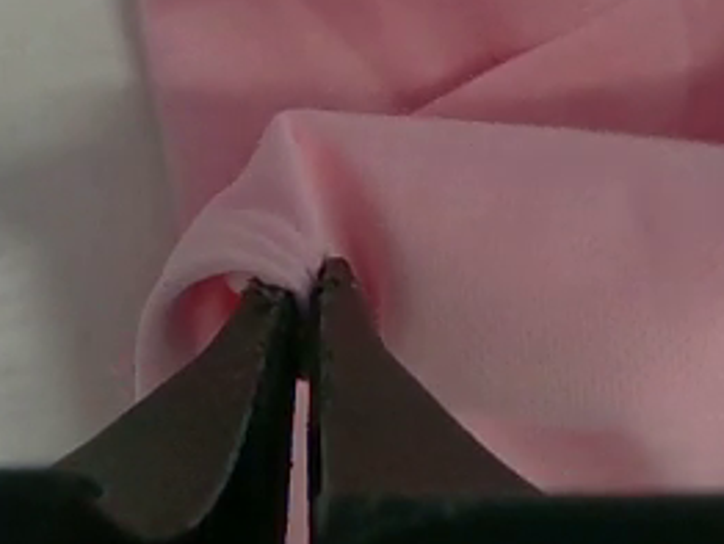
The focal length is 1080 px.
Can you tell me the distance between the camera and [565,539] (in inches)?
1.38

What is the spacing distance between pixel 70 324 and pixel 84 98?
0.04m

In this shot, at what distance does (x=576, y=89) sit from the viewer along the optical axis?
0.21m

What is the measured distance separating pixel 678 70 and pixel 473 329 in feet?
0.29

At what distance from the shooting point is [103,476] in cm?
8.0

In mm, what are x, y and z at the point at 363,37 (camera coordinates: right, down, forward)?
(0, -42, 191)

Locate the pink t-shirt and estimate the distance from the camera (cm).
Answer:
[620,202], 16.6 cm

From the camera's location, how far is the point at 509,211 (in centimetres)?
16.3

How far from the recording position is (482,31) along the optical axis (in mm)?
199

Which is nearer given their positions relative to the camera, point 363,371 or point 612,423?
point 363,371

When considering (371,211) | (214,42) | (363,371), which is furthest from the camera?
(214,42)

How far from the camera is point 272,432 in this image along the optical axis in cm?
9.3

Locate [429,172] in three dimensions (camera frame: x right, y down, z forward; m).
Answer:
(0.010, -0.015, 0.162)

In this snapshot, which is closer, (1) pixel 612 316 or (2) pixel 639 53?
(1) pixel 612 316

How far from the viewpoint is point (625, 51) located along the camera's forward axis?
0.690ft

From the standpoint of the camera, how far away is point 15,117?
6.92 inches

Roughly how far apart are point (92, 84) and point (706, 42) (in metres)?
0.12

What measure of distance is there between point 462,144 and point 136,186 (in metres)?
0.06
